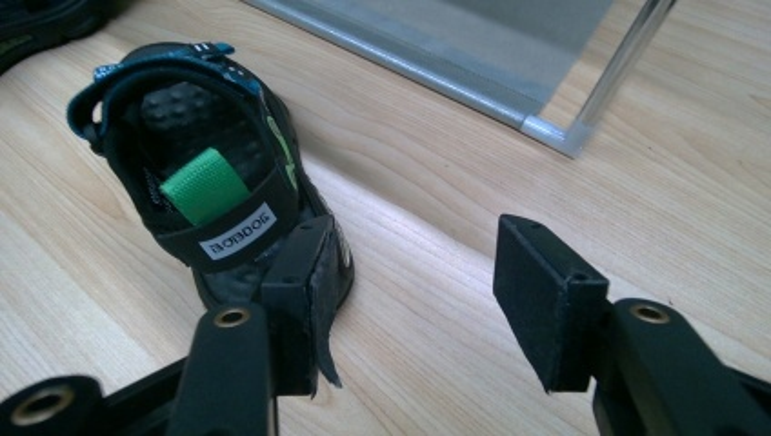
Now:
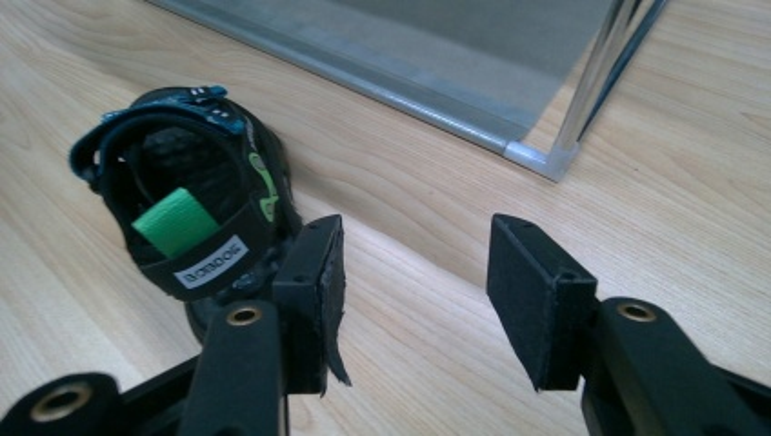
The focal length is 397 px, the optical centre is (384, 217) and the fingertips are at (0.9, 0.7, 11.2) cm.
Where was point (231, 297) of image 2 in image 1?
[252, 270]
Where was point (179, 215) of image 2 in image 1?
[210, 178]
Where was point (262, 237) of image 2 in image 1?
[291, 205]
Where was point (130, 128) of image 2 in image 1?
[136, 82]
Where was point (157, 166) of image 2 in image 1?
[155, 128]
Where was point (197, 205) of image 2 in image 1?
[229, 168]
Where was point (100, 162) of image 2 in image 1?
[102, 119]
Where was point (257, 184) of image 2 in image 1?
[277, 150]
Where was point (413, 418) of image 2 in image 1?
[436, 392]
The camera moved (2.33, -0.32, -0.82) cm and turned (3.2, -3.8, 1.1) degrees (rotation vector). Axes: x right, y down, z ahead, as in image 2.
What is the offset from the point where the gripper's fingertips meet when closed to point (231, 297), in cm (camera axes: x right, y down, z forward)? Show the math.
In image 1: (252, 270)
Lens distortion: small
Corrected for the turn = (252, 270) rotated by (-3.2, 3.8, -1.1) degrees = (281, 294)
Shift in x = 281 - 231 = 50 px
Pixels from centre = 281 - 384 = -103 px
Depth = (focal length × move right - pixels from centre × move ahead) / shift = (397 × 2.33 - (-103) × (-0.82)) / 50 = (925.01 - 84.46) / 50 = 840.55 / 50 = 16.8 cm
Right of the camera = (x - centre x) × depth / focal length = (231 - 384) × 16.8 / 397 = -6.5 cm
Down from the camera = (y - centre y) × depth / focal length = (297 - 217) × 16.8 / 397 = 3.4 cm
From the fingertips = (right, down, depth) - fingertips = (-6.5, 3.4, 16.8) - (0.9, 0.7, 11.2) = (-7.4, 2.7, 5.6) cm
Is that point where the fingertips would close? no
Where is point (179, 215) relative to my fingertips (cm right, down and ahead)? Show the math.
In image 1: (210, 178)
Lens distortion: small
Corrected for the turn = (210, 178) rotated by (-3.2, 3.8, -1.1) degrees = (241, 204)
Shift in x = 241 - 179 = 62 px
Pixels from centre = 241 - 384 = -143 px
Depth = (focal length × move right - pixels from centre × move ahead) / shift = (397 × 2.33 - (-143) × (-0.82)) / 62 = (925.01 - 117.26) / 62 = 807.75 / 62 = 13.0 cm
Right of the camera = (x - centre x) × depth / focal length = (179 - 384) × 13.0 / 397 = -6.7 cm
Down from the camera = (y - centre y) × depth / focal length = (215 - 217) × 13.0 / 397 = -0.1 cm
From the fingertips = (right, down, depth) - fingertips = (-6.7, -0.1, 13.0) - (0.9, 0.7, 11.2) = (-7.6, -0.8, 1.8) cm
Is that point where the fingertips would close? no
